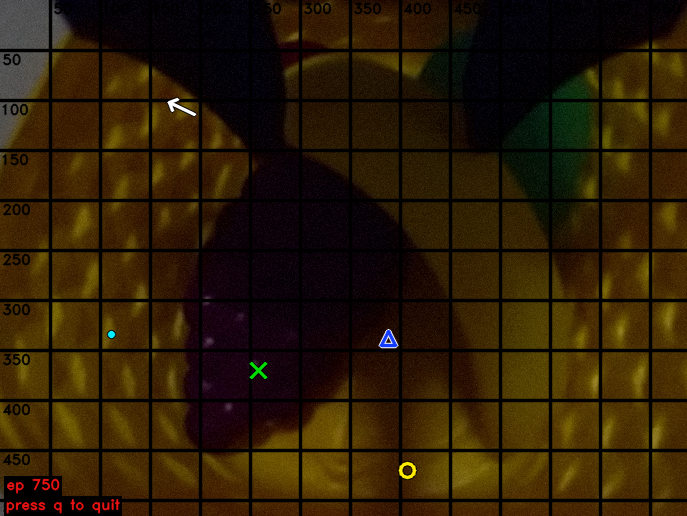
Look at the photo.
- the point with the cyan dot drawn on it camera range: 161 mm.
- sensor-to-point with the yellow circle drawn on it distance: 166 mm.
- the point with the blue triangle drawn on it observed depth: 182 mm.
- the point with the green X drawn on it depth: 156 mm.
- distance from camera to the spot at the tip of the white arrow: 179 mm.
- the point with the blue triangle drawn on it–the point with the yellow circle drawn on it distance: 46 mm.
